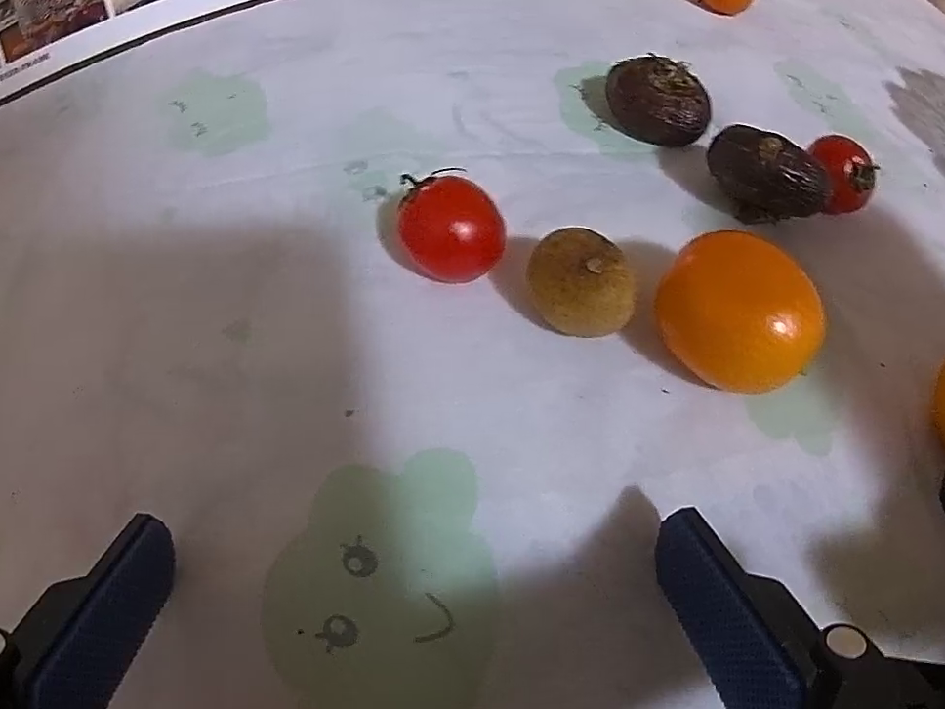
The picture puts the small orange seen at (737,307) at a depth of 114 mm.
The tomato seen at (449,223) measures 26 mm across.
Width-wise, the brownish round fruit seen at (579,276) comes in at 25 mm.
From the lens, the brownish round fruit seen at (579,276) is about 130 mm away.
